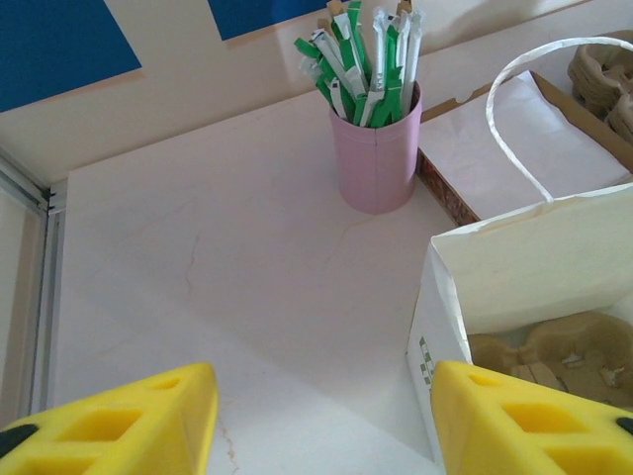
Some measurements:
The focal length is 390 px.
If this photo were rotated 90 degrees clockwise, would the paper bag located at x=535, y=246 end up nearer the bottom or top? Bottom
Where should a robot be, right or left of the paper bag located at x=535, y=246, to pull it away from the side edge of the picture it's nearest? Left
